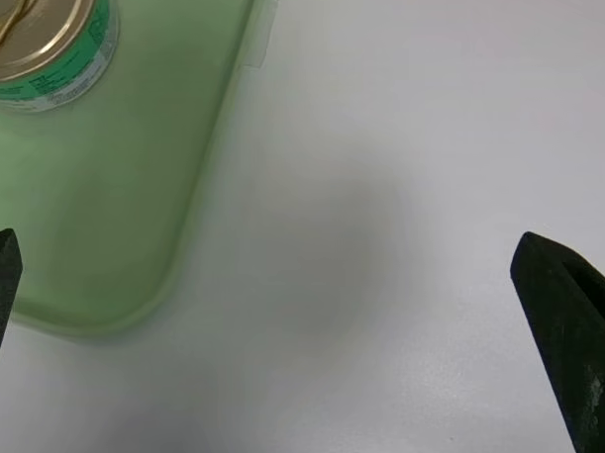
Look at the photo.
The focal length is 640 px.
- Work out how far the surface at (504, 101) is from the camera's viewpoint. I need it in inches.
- approx. 9.2in
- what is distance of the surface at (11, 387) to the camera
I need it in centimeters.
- approx. 21.0cm
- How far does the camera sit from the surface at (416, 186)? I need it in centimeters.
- approx. 22.8cm
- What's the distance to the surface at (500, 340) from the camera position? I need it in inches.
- approx. 8.7in
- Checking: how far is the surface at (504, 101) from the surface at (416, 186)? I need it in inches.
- approx. 1.6in
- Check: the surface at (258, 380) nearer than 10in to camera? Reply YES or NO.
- YES
